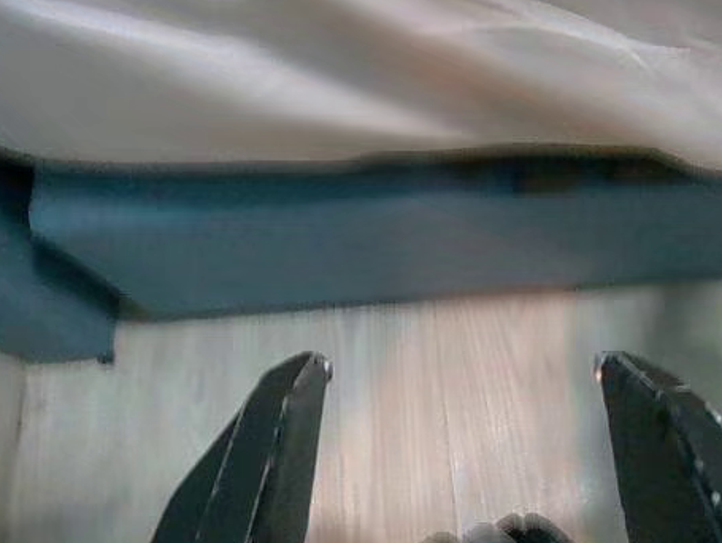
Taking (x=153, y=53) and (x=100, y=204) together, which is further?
(x=100, y=204)

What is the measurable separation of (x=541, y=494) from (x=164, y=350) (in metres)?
0.357

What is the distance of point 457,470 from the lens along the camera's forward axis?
1.769 feet

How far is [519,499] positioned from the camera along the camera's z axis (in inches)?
20.59

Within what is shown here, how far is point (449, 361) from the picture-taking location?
0.582m

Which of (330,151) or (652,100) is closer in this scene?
(652,100)

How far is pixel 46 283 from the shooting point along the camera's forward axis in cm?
47.2

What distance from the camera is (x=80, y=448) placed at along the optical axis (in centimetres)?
57.5

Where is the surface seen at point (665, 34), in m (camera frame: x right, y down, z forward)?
(0.121, -0.095, 0.247)

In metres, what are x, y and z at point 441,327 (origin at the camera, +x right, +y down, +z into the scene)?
(0.076, 0.052, 0.597)

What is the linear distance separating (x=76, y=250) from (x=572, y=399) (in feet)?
1.343

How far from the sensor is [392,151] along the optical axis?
33.6 centimetres

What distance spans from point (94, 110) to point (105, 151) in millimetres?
39

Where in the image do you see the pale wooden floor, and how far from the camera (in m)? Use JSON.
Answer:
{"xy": [445, 354], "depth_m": 0.585}

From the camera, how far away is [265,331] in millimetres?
608

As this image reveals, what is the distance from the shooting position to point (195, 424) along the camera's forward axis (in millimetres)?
576

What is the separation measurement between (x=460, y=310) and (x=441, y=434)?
0.384 ft

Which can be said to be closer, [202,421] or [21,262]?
[21,262]
